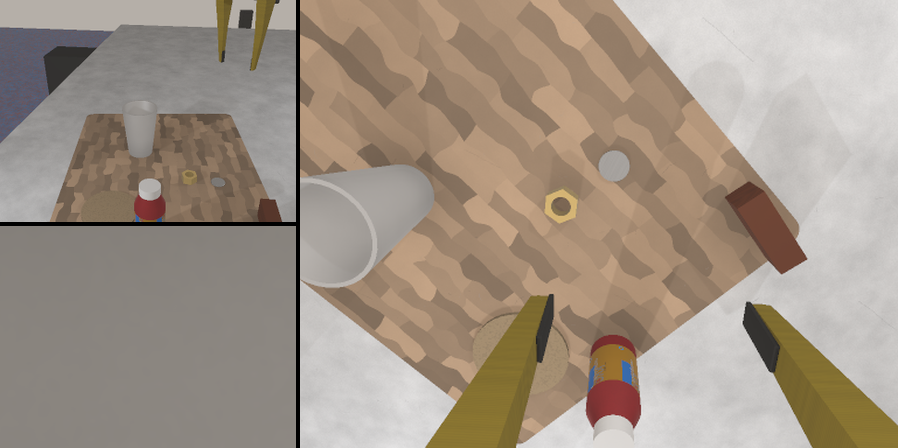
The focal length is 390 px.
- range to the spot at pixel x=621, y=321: 365 mm
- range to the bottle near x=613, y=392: 300 mm
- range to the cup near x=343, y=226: 289 mm
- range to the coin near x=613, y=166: 316 mm
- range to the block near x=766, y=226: 295 mm
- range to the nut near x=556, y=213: 323 mm
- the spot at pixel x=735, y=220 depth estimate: 330 mm
